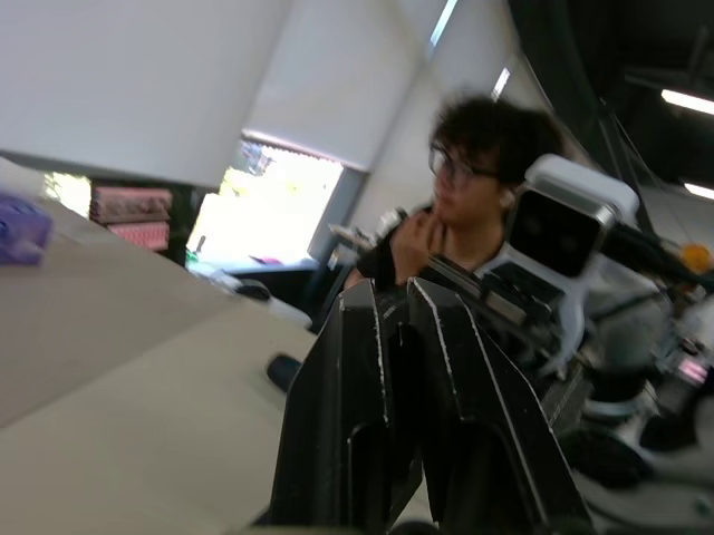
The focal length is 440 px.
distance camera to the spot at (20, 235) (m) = 0.471
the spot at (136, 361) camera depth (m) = 0.433
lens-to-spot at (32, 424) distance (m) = 0.311
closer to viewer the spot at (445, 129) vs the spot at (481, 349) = spot at (481, 349)
